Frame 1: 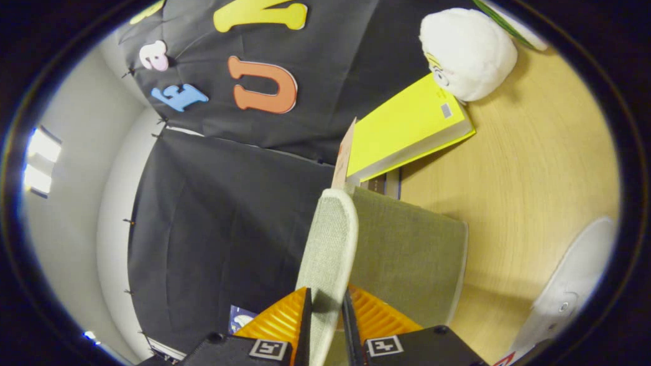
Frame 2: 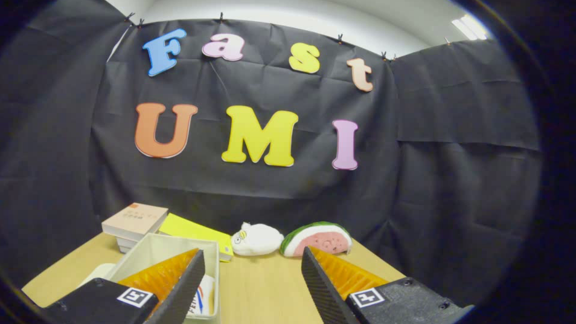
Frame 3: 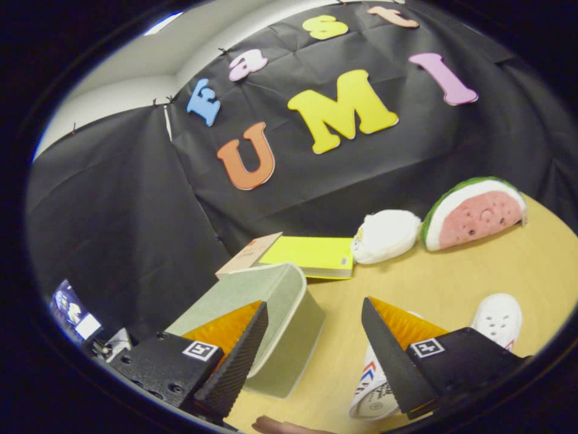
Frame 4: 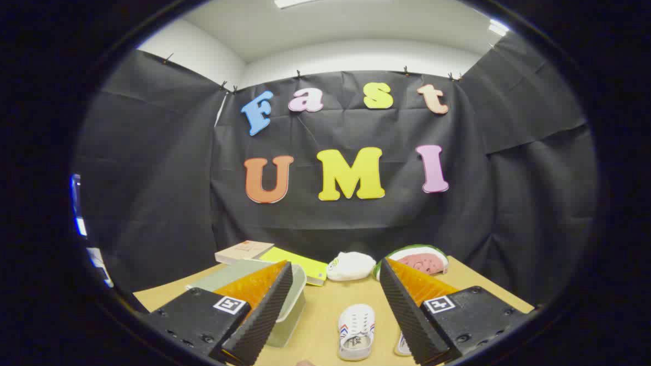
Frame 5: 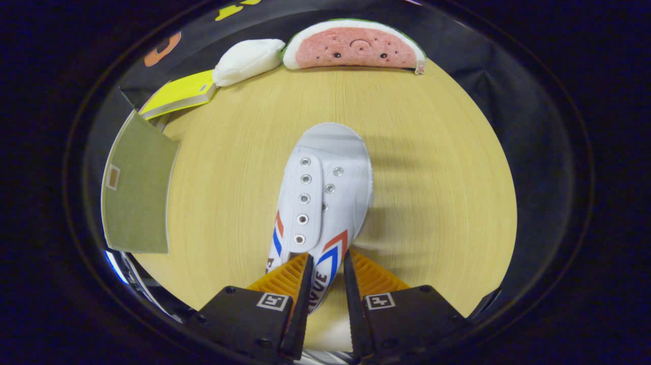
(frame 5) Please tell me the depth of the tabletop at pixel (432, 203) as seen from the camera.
Around 6.4 inches.
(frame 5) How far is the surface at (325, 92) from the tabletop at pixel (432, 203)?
approx 9.7 inches
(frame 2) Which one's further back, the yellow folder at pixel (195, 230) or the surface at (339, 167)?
That's the surface at (339, 167).
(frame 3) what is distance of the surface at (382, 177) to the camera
Estimated at 23.8 inches.
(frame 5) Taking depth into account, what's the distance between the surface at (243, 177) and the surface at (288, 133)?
Close to 3.6 inches.
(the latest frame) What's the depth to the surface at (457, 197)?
Close to 6.4 inches.
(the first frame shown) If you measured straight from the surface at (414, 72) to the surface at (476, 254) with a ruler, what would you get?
Close to 20.4 inches.
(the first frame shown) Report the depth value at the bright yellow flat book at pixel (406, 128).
Maybe 12.6 inches.
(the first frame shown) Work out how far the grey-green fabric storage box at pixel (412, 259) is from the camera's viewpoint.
Roughly 6.2 inches from the viewpoint.
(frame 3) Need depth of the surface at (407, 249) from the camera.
About 15.1 inches.
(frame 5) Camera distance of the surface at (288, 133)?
The camera is 8.2 inches from the surface at (288, 133).
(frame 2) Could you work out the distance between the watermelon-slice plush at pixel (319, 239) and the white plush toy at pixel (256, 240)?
It comes to 9.0 inches.
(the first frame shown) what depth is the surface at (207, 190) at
I'd estimate 39.9 inches.
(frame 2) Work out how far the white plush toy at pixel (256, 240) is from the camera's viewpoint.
The depth is 23.1 inches.
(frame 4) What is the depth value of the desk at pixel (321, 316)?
Depth: 12.8 inches.
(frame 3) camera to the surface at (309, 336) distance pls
Close to 10.5 inches.
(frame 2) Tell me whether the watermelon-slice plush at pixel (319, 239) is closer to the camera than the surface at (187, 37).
Yes.
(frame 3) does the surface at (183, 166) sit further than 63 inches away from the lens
No.
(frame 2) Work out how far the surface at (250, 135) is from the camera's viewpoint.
Close to 34.6 inches.
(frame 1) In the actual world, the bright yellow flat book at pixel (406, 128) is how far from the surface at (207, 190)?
About 42.7 inches apart.
